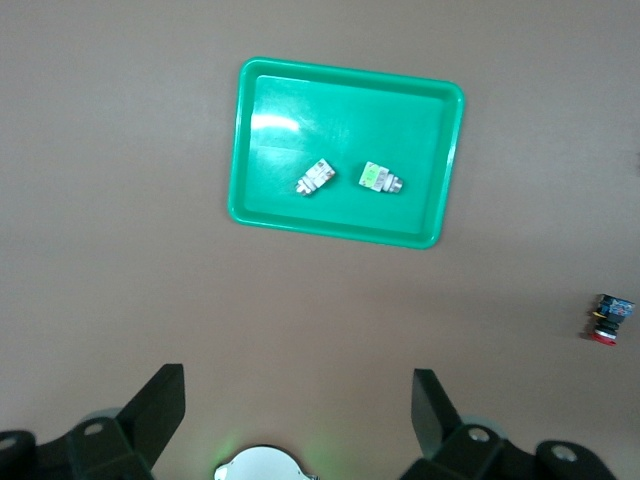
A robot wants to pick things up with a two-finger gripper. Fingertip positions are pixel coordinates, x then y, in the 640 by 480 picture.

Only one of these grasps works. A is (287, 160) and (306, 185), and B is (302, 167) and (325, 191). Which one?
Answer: B

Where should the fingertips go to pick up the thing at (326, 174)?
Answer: [[304, 166], [325, 190]]

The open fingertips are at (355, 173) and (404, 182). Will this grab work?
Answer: Yes

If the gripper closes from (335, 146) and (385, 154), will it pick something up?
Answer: No

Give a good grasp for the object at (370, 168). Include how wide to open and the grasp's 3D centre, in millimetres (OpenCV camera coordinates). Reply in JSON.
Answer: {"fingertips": [[374, 195], [387, 162]], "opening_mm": 55, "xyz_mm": [91, -102, 612]}

